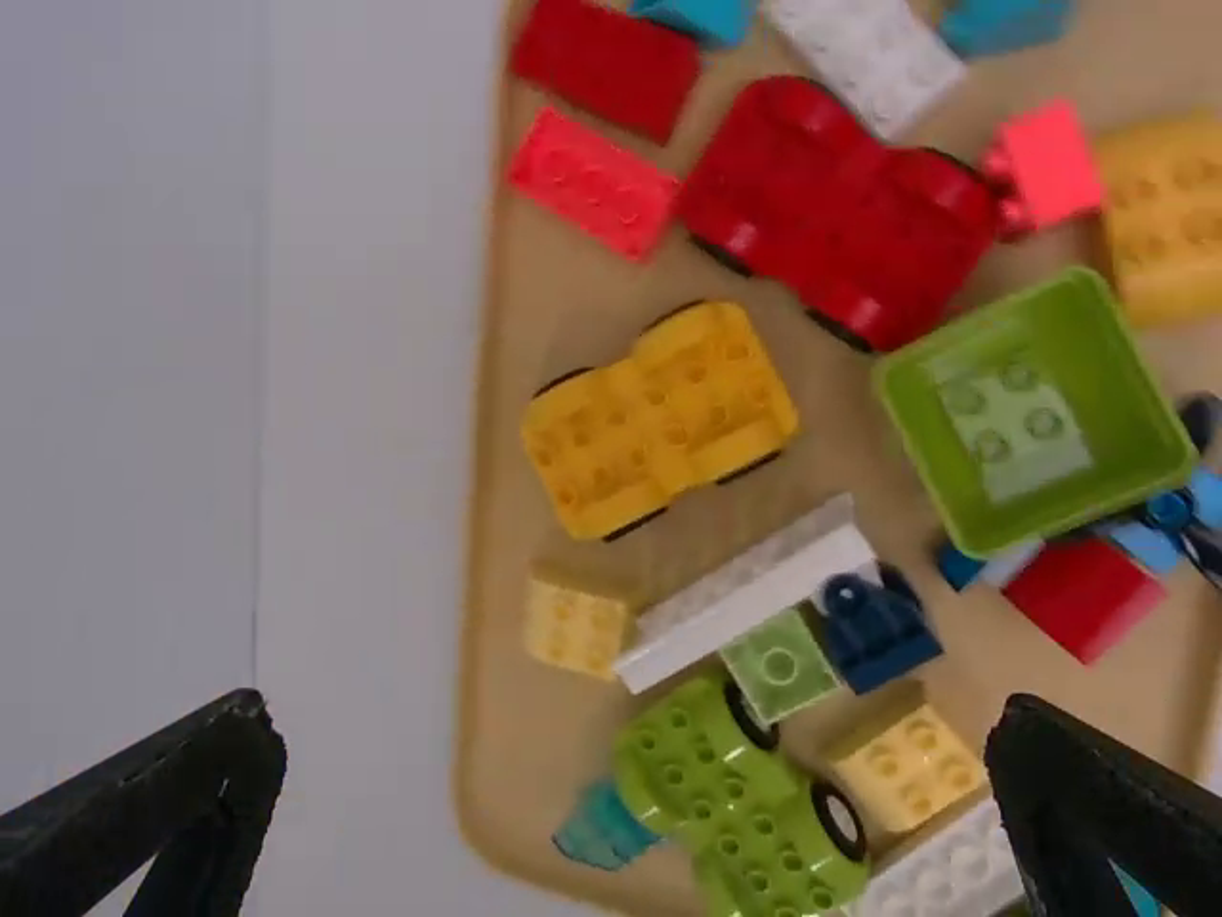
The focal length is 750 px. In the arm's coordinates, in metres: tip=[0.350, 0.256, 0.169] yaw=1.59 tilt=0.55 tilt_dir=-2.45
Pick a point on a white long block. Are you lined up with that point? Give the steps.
White long block: pixel (745, 591)
Spot straight below the gripper: (801, 558)
Error right in the picture: about -0.018 m
Error up in the picture: about -0.012 m
Picture right, in the arm's axes = (cos(yaw), sin(yaw)) = (cos(1.59), sin(1.59)) = (-0.019, 1.000)
Picture up, in the arm's axes = (-sin(yaw), cos(yaw)) = (-1.000, -0.019)
Move = error right * picture right + error up * picture up = -0.018 * (-0.019, 1.000) + (-0.012) * (-1.000, -0.019) = (0.012, -0.018) m
New position = tip + move = (0.350, 0.256) + (0.012, -0.018) = (0.362, 0.238) m
Length of the move = sqrt(0.012^2 + (-0.018)^2) = 0.022 m
Lined up (within 0.02 m)? 0.022 >= 0.02, so no
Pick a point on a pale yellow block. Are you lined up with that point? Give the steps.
Pale yellow block: pixel (575, 621)
Spot straight below the gripper: (801, 558)
Error right in the picture: about -0.089 m
Error up in the picture: about -0.032 m
Picture right, in the arm's axes = (cos(yaw), sin(yaw)) = (cos(1.59), sin(1.59)) = (-0.019, 1.000)
Picture up, in the arm's axes = (-sin(yaw), cos(yaw)) = (-1.000, -0.019)
Move = error right * picture right + error up * picture up = -0.089 * (-0.019, 1.000) + (-0.032) * (-1.000, -0.019) = (0.034, -0.088) m
New position = tip + move = (0.350, 0.256) + (0.034, -0.088) = (0.384, 0.168) m
Length of the move = sqrt(0.034^2 + (-0.088)^2) = 0.094 m
Lined up (within 0.02 m)? 0.094 >= 0.02, so no
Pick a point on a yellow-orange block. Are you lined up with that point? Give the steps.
Yellow-orange block: pixel (1165, 213)
Spot straight below the gripper: (801, 558)
Error right in the picture: about 0.101 m
Error up in the picture: about 0.103 m
Picture right, in the arm's axes = (cos(yaw), sin(yaw)) = (cos(1.59), sin(1.59)) = (-0.019, 1.000)
Picture up, in the arm's axes = (-sin(yaw), cos(yaw)) = (-1.000, -0.019)
Move = error right * picture right + error up * picture up = 0.101 * (-0.019, 1.000) + 0.103 * (-1.000, -0.019) = (-0.105, 0.099) m
New position = tip + move = (0.350, 0.256) + (-0.105, 0.099) = (0.245, 0.355) m
Length of the move = sqrt((-0.105)^2 + 0.099^2) = 0.144 m
Lined up (within 0.02 m)? 0.144 >= 0.02, so no
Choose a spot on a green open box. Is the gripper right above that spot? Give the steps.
Green open box: pixel (1032, 409)
Spot straight below the gripper: (801, 558)
Error right in the picture: about 0.066 m
Error up in the picture: about 0.046 m
Picture right, in the arm's axes = (cos(yaw), sin(yaw)) = (cos(1.59), sin(1.59)) = (-0.019, 1.000)
Picture up, in the arm's axes = (-sin(yaw), cos(yaw)) = (-1.000, -0.019)
Move = error right * picture right + error up * picture up = 0.066 * (-0.019, 1.000) + 0.046 * (-1.000, -0.019) = (-0.047, 0.065) m
New position = tip + move = (0.350, 0.256) + (-0.047, 0.065) = (0.303, 0.321) m
Length of the move = sqrt((-0.047)^2 + 0.065^2) = 0.080 m
Lined up (within 0.02 m)? 0.080 >= 0.02, so no
